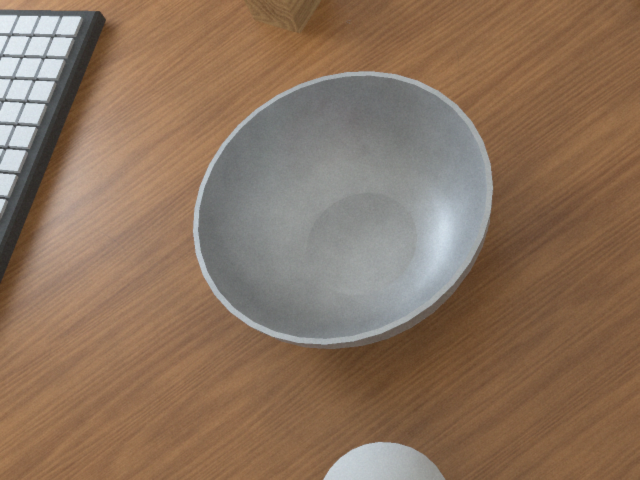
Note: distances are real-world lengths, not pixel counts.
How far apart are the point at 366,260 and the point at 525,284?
3.63 inches

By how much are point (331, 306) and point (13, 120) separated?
0.919 ft

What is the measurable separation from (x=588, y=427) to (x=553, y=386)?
2.8 centimetres

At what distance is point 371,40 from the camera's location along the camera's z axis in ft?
2.114

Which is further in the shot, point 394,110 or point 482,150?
point 394,110

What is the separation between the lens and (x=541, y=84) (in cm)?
59.2

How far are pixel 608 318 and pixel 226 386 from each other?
0.216 meters

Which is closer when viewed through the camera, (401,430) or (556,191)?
(401,430)

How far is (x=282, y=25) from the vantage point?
667 millimetres

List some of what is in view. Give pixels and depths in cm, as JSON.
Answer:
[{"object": "bowl", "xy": [344, 210], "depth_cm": 58.6}]

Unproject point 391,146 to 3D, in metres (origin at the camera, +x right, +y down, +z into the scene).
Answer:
(0.043, -0.056, 0.582)

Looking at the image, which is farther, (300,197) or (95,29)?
(95,29)

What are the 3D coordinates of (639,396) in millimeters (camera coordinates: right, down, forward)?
(162, 79, 493)

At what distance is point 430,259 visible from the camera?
21.79 inches

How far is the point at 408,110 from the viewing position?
0.566 metres

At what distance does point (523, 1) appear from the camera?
62.4 cm

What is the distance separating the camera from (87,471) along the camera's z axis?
0.561m

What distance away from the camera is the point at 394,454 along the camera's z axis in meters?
0.456
